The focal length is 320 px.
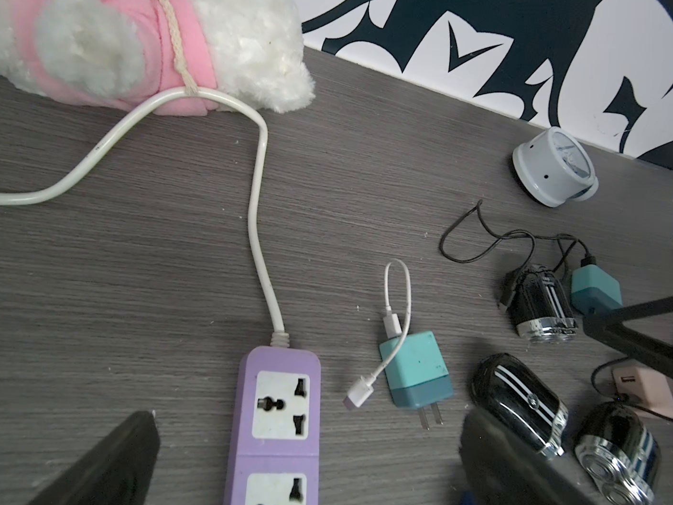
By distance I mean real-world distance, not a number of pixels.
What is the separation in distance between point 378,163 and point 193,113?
0.191 m

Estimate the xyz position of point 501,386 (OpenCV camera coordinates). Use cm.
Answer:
(12.5, 9.6, 26.4)

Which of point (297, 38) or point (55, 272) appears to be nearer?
point (55, 272)

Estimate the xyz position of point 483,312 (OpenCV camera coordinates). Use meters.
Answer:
(0.139, 0.054, 0.327)

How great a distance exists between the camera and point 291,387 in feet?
0.640

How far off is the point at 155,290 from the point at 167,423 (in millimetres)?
80

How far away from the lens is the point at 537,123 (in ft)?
1.885

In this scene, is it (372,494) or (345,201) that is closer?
(372,494)

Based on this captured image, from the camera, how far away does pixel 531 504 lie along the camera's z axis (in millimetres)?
68

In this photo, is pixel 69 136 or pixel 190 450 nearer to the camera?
pixel 190 450

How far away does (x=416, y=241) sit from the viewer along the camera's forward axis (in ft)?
1.076

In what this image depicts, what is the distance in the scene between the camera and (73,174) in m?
0.201

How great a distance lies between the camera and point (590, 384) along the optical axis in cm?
34.7

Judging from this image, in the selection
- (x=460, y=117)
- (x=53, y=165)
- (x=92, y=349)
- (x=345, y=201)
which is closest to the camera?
(x=92, y=349)

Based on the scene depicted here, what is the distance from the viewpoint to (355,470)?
222 mm

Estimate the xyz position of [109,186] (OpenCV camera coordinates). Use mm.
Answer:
(-168, -46, 220)

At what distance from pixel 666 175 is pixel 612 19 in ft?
1.114

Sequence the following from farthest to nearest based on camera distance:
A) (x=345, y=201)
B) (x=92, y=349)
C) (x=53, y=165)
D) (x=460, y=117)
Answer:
1. (x=460, y=117)
2. (x=345, y=201)
3. (x=53, y=165)
4. (x=92, y=349)

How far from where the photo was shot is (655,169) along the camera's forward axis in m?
0.631

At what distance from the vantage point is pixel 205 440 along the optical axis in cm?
19.0

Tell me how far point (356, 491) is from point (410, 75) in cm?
46.8

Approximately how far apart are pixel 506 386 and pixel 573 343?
0.148 meters

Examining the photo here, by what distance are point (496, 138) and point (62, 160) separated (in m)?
0.494
